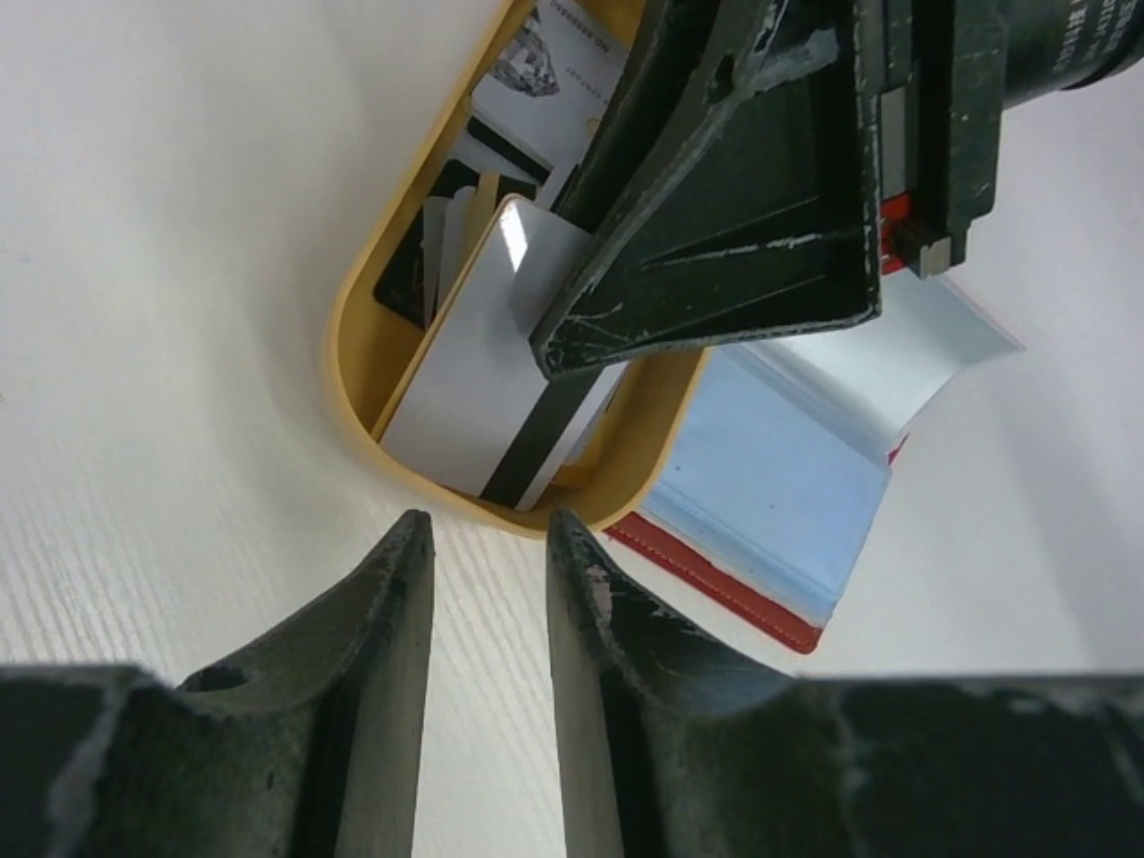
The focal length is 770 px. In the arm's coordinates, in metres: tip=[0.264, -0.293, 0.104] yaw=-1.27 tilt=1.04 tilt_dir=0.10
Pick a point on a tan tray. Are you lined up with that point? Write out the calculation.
Tan tray: at (372, 340)
Going straight down, the gripper lands at: (393, 529)
Error right in the image ≈ -0.009 m
Error up in the image ≈ 0.056 m
Image right, in the arm's axes = (cos(yaw), sin(yaw)) = (cos(-1.27), sin(-1.27)) = (0.296, -0.955)
Image up, in the arm's axes = (-sin(yaw), cos(yaw)) = (0.955, 0.296)
Move = error right * image right + error up * image up = -0.009 * (0.296, -0.955) + 0.056 * (0.955, 0.296) = (0.051, 0.025) m
New position = tip + move = (0.264, -0.293) + (0.051, 0.025) = (0.315, -0.268) m
Length of the move = sqrt(0.051^2 + 0.025^2) = 0.057 m
Lined up (within 0.02 m)? 0.057 >= 0.02, so no
